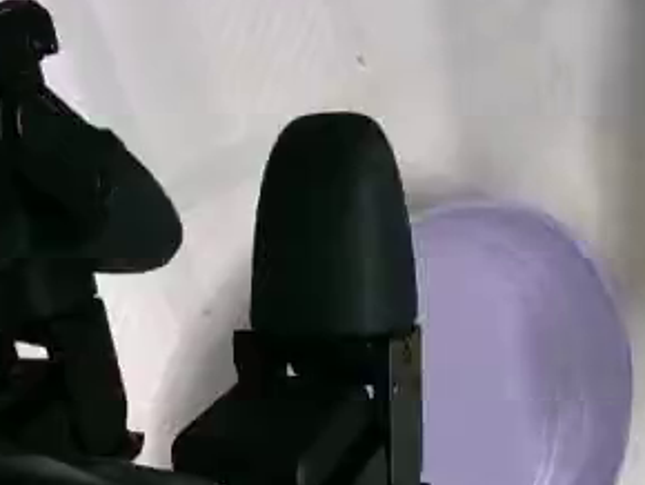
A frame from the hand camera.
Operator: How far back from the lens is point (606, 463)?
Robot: About 13.8 inches.
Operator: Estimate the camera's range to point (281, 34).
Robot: About 10.7 inches.
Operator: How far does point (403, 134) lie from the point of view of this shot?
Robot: About 11.7 inches.
